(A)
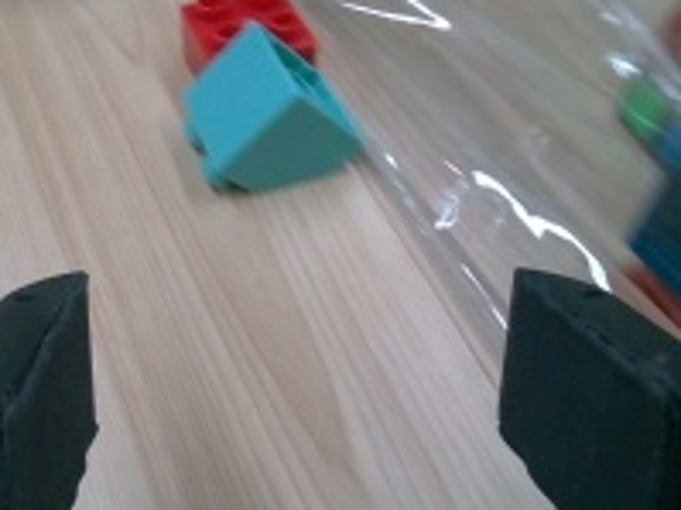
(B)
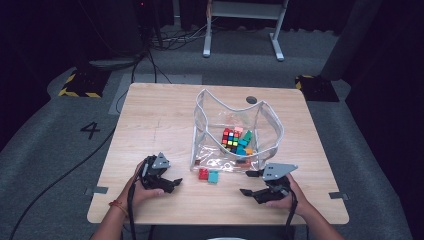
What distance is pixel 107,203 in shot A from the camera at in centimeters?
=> 19.2 cm.
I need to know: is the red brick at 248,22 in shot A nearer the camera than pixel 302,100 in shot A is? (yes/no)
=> No.
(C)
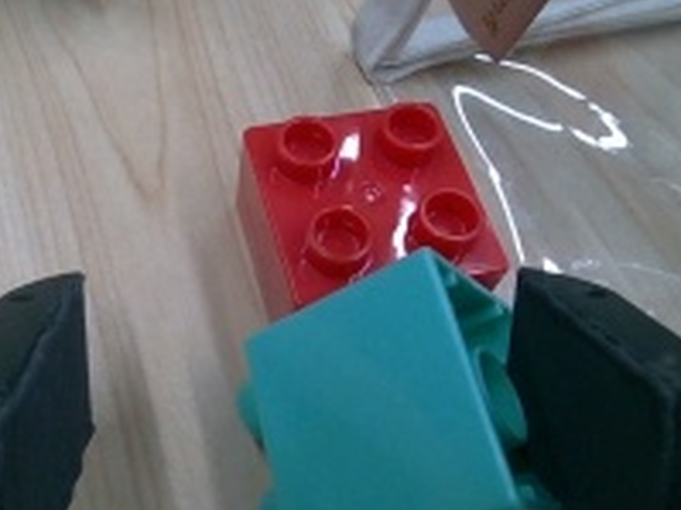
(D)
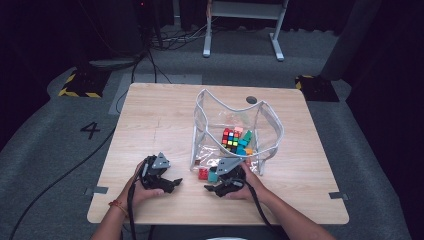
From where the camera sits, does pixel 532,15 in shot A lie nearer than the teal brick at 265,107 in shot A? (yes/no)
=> No.
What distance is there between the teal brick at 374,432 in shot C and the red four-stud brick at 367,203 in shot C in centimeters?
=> 3.5 cm.
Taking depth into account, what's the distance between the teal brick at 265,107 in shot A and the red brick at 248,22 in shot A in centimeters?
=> 4.0 cm.
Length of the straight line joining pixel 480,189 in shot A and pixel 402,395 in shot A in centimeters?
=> 6.7 cm.
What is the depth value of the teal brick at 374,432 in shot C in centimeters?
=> 8.9 cm.
